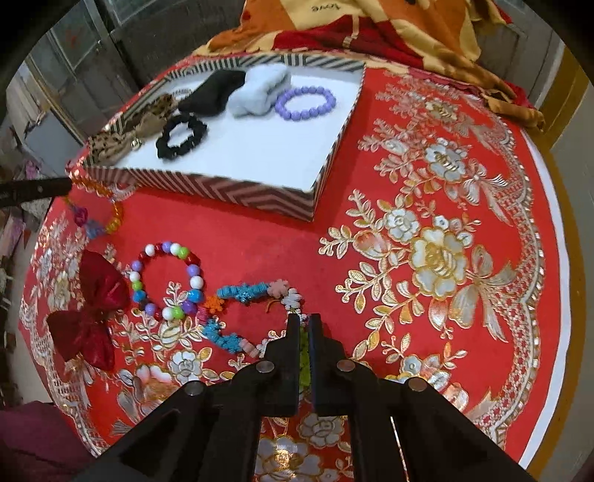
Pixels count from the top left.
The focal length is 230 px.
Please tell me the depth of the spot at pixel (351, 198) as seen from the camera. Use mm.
~165 mm
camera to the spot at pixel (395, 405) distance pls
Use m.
~0.062 m
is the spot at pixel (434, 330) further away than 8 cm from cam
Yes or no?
yes
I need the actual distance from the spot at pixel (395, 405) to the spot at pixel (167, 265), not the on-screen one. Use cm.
~17.4 cm
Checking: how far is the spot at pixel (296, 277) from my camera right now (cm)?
~14.8 cm
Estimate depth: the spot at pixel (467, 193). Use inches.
~6.3 in
